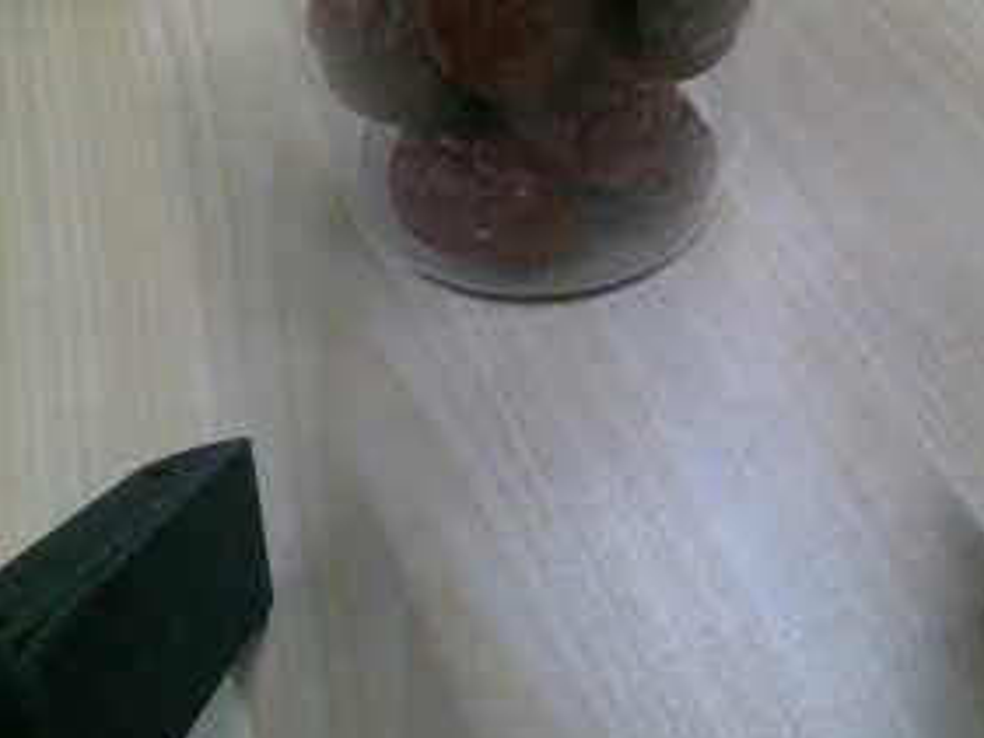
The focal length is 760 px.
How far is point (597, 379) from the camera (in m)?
0.11
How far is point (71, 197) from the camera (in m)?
0.13
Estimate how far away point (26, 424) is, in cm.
10.8
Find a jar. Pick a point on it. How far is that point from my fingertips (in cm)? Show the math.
Where the fingertips would meet: at (625, 477), depth ≈ 11.2 cm
Jar: at (534, 120), depth ≈ 9.3 cm
Ahead = object depth - fingertip depth = 9.3 - 11.2 = -1.9 cm
Right of the fingertips ≈ -1.3 cm
Down from the fingertips ≈ -4.5 cm
Straight-line distance = √(ahead² + right² + down²) = √((-1.9)² + (-1.3)² + (-4.5)²) = 5.1 cm
